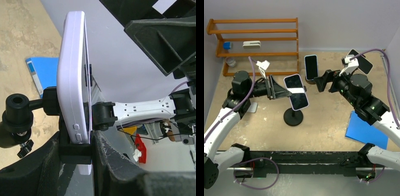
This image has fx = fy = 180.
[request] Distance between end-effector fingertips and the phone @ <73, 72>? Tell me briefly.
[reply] Around 0.073 m to the phone @ <73, 72>.
